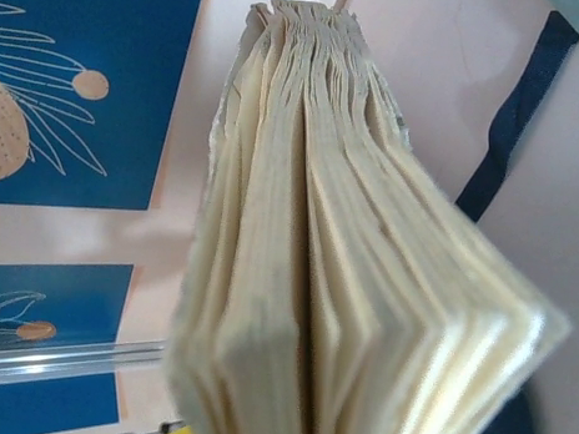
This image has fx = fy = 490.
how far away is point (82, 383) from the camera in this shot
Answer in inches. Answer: 35.3 inches
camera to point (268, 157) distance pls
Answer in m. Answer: 0.070 meters
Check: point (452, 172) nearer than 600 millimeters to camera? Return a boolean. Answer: true
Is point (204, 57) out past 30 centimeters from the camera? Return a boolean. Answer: true
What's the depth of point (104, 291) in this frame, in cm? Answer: 80.0 centimeters
